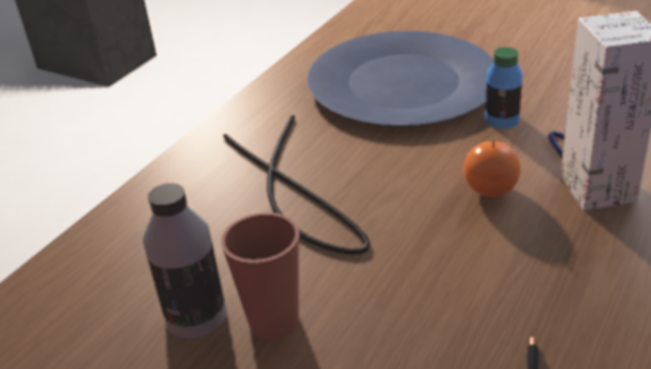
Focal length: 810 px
Prompt: At what distance from the camera does the box at <612, 108> appear? Reply in plain English.
Response: The camera is 78.4 cm from the box at <612, 108>.

Prompt: Is the cup at <265, 278> set back farther from the camera than the bottle at <503, 90>? Write 1 for yes and 0 for no.
Response: 0

Prompt: Please report the distance between the lens and the spot at pixel <425, 87>. Reply in plain English.
Response: 109.0 cm, roughly.

Prompt: Tell me the distance from the viewpoint to the spot at pixel <612, 152>. Reply in plain English.
Response: Maybe 81.7 cm.

Prompt: Is the spot at pixel <473, 65> more in the foreground than the spot at pixel <488, 187>? Write 1 for yes and 0 for no.
Response: 0

Prompt: depth from camera for the spot at pixel <456, 11>
Reply in plain English.
Response: 128.8 cm, roughly.

Prompt: Tell me the distance from the viewpoint to the spot at pixel <603, 138>. Reply in plain English.
Response: Looks like 80.5 cm.

Prompt: Determine whether the spot at pixel <579, 133> is positioned at a distance of less than 46 cm from the camera. Write 1 for yes and 0 for no.
Response: 0

